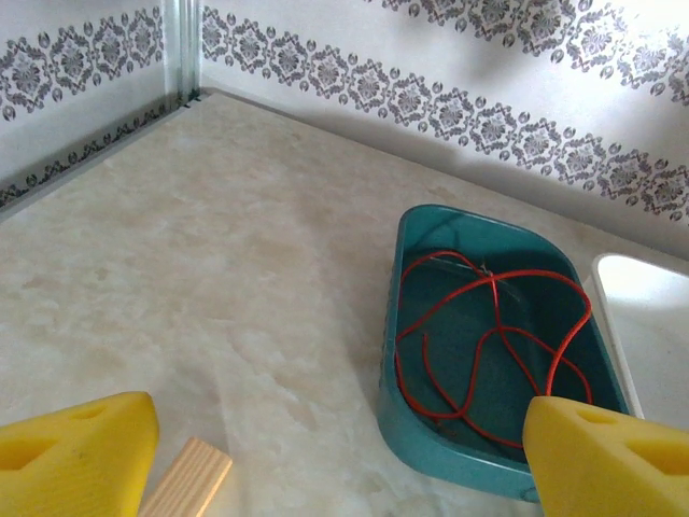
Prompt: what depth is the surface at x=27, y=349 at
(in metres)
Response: 0.287 m

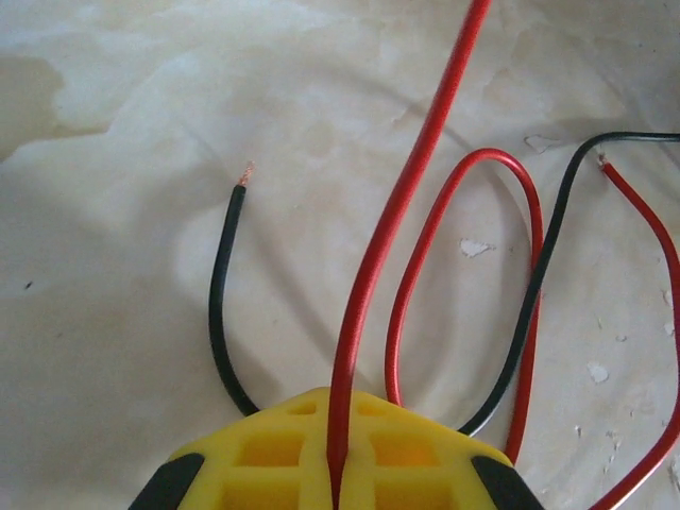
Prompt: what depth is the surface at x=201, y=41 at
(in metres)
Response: 0.116 m

